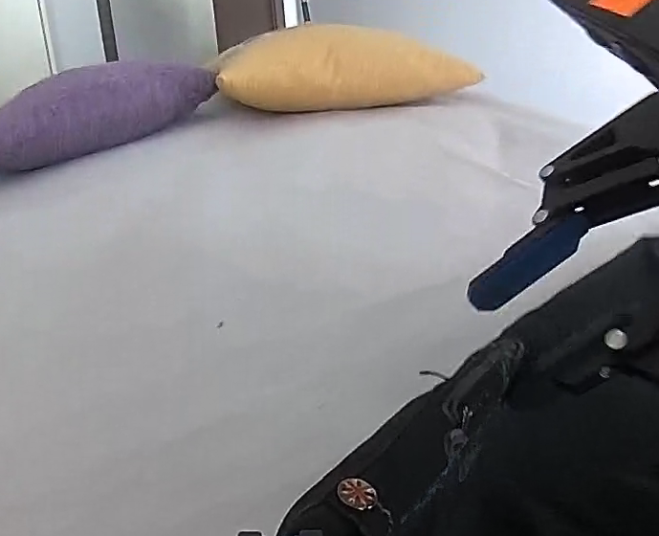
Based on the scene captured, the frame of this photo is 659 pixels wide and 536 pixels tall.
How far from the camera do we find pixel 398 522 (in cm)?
12.9

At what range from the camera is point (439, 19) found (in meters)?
2.471

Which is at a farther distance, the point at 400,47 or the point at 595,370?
the point at 400,47

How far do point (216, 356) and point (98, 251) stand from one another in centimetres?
23.9

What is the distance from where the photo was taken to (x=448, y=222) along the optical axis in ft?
1.882

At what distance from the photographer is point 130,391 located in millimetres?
365

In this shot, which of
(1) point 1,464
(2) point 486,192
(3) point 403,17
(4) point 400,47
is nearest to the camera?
(1) point 1,464

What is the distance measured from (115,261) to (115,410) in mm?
220

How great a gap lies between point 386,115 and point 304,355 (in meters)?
0.640

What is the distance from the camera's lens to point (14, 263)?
0.556 metres

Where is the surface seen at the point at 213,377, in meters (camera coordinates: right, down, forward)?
(-0.076, 0.071, 0.377)

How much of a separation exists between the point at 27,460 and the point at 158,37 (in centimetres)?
322.4

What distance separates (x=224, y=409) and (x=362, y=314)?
0.441 ft

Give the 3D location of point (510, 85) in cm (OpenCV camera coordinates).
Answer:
(73.9, -77.5, 227.3)

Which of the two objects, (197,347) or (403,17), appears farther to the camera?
(403,17)

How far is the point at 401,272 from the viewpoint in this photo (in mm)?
489

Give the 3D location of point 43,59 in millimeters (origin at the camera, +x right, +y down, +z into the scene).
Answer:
(-1155, -943, 2178)

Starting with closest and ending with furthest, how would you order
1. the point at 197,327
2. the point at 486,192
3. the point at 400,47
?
1. the point at 197,327
2. the point at 486,192
3. the point at 400,47

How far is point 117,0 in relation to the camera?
112.83 inches

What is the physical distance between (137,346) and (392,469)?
315mm

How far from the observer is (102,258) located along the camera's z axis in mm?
542

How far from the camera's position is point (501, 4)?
2.140 metres
